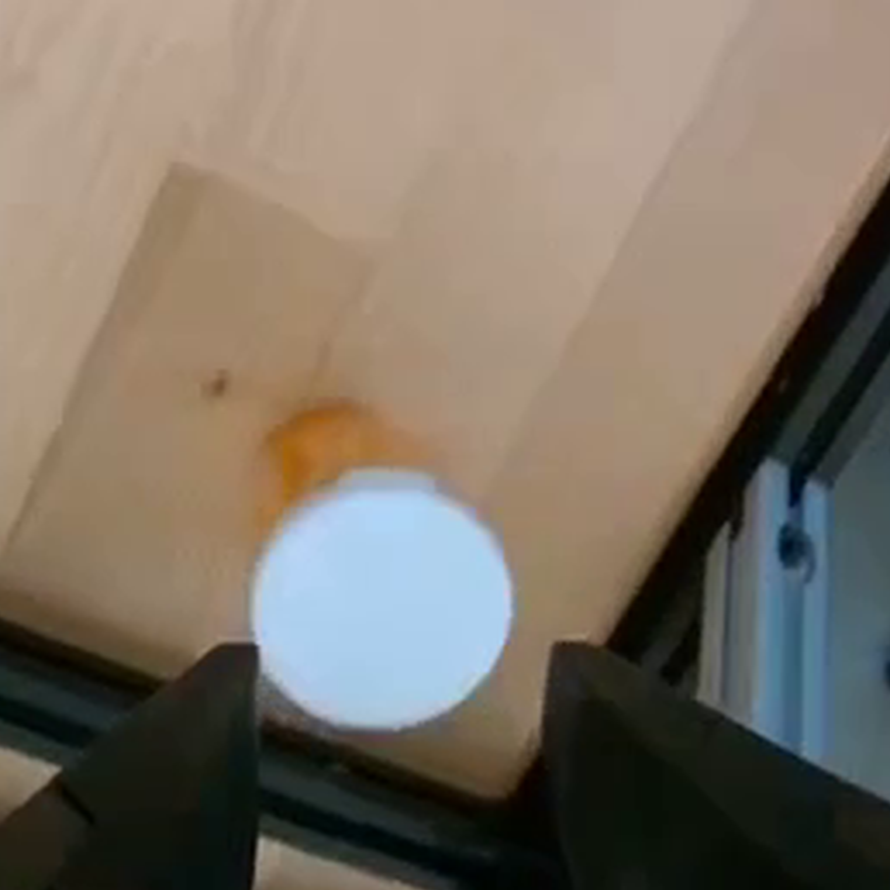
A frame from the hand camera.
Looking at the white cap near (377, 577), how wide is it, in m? Around 0.046 meters across.
